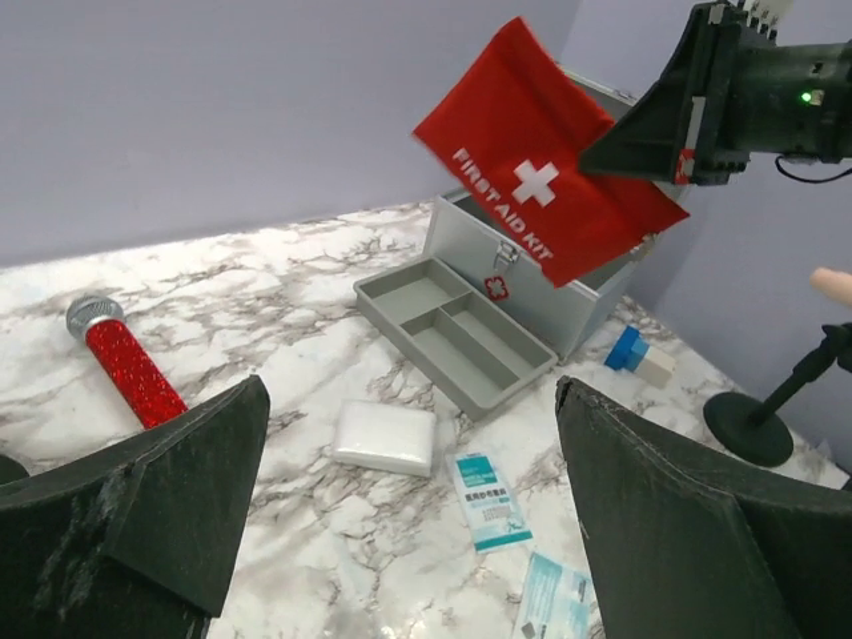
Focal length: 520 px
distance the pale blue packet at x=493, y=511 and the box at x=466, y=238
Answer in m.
Roughly 0.347 meters in a straight line.

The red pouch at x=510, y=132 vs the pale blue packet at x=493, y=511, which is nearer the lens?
The red pouch is closest.

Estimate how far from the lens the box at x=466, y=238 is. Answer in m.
I'd say 0.685 meters.

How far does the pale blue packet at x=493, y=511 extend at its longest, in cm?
9.7 centimeters, roughly.

